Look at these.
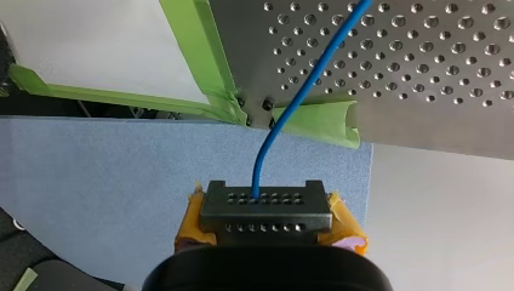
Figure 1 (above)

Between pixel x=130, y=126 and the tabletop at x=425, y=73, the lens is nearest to the tabletop at x=425, y=73.
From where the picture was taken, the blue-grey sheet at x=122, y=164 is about 20in away.
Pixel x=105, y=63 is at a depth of 16in.
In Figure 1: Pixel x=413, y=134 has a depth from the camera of 13in.
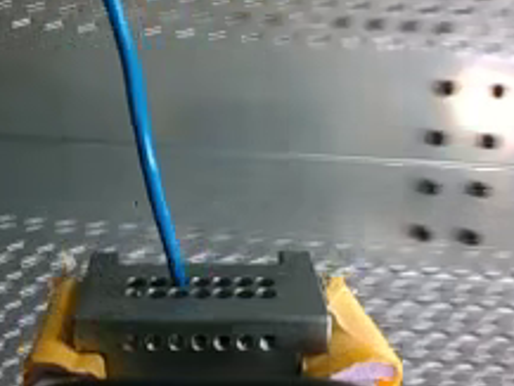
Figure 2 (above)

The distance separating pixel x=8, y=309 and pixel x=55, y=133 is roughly 5in.
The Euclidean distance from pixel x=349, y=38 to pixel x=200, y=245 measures 6in.
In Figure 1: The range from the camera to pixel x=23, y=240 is 29in.
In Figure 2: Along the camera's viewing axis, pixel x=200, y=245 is 18in out.
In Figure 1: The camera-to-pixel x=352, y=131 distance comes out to 14in.
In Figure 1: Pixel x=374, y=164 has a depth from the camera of 19in.
